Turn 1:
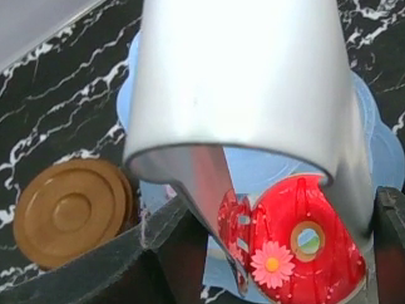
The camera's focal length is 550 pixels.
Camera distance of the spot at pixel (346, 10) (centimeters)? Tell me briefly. 63.2 cm or so.
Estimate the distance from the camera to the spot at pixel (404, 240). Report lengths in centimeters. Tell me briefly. Around 9.5 cm.
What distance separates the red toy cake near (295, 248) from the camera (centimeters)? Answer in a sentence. It's 25.0 cm away.
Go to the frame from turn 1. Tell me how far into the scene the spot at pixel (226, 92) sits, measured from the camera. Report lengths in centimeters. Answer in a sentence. It's 8.3 cm away.
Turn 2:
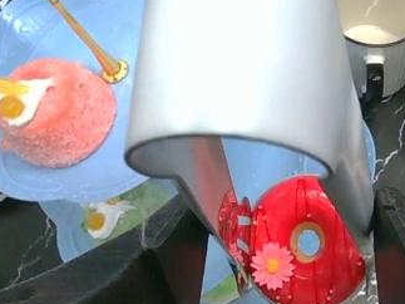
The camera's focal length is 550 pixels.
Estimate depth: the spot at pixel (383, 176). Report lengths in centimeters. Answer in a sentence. That's 46.3 cm.
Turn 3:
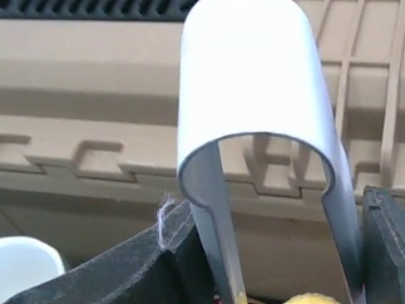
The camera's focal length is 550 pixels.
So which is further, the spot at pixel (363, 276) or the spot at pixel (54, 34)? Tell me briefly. Probably the spot at pixel (54, 34).
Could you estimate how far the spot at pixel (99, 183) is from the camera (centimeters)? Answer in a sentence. I'd say 27.3 cm.
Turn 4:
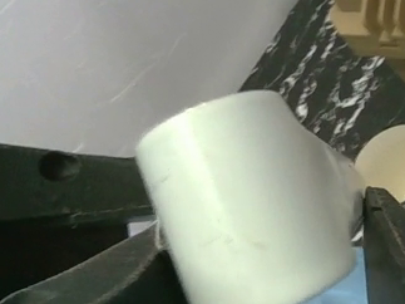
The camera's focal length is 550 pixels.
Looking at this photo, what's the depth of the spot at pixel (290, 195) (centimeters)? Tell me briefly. Looks like 10.5 cm.
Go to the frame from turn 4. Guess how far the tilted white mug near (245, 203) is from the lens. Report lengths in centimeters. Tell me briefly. Approximately 10.3 cm.
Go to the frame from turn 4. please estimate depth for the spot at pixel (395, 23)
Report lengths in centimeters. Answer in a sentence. That's 38.0 cm.
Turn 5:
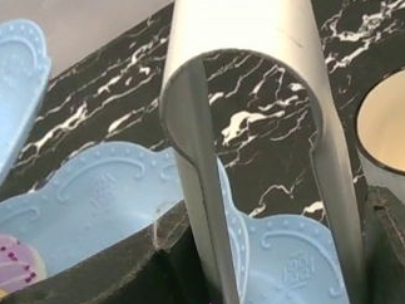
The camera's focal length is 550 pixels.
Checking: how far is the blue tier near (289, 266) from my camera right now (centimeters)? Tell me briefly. Roughly 34.5 cm from the viewpoint.
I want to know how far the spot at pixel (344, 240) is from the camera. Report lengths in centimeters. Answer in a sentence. That's 10.1 cm.
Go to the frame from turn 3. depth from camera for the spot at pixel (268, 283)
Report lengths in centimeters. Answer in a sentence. The depth is 35.4 cm.
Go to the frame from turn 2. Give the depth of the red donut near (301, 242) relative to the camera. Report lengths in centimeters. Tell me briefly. Roughly 26.0 cm.
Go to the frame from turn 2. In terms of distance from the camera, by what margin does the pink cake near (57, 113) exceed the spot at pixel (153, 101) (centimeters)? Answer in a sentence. Depth difference is 18.1 cm.
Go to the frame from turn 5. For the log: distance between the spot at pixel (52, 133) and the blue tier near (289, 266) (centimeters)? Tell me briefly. Approximately 31.8 cm.
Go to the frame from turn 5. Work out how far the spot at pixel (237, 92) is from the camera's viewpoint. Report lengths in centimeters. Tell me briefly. Roughly 50.7 cm.
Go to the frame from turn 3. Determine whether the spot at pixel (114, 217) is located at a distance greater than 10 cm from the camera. yes
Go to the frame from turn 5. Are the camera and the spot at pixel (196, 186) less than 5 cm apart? no
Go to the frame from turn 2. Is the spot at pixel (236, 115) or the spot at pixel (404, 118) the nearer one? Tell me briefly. the spot at pixel (236, 115)
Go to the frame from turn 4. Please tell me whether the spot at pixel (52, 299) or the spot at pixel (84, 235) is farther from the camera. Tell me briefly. The spot at pixel (84, 235), by depth.
